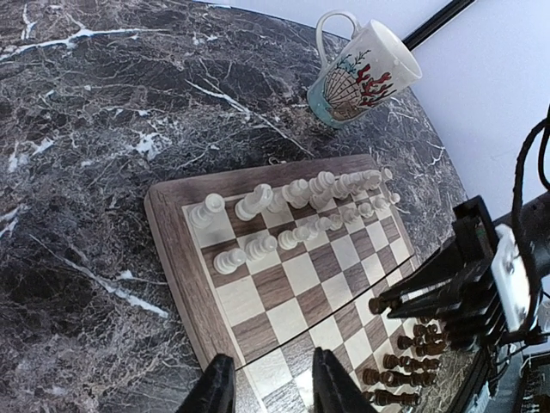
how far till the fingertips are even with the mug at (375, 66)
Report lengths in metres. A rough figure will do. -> It's 0.27 m.
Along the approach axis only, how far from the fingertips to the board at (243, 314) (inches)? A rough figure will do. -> Around 4 in forward.
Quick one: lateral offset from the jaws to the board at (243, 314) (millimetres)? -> Close to 20 mm left.
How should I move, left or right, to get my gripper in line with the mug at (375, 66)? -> Right.
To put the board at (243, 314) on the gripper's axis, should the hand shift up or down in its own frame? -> Go down.
